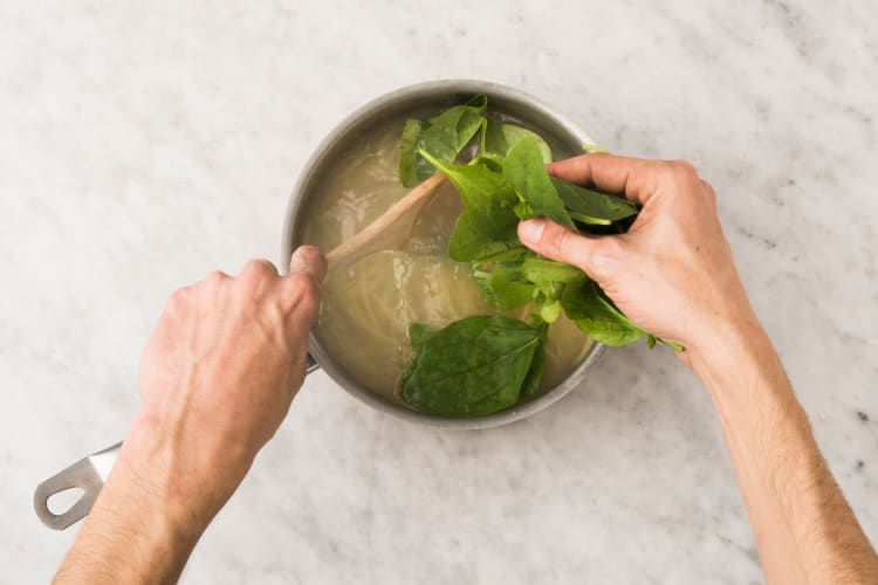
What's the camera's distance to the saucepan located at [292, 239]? about 75 cm
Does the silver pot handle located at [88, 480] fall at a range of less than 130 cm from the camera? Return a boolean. true
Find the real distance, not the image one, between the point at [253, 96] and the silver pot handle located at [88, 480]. about 28 cm
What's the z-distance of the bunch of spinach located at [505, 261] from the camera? about 74 cm
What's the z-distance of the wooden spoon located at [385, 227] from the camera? about 76 cm
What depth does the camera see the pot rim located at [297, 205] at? about 75 cm
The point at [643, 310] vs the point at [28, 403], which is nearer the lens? the point at [643, 310]
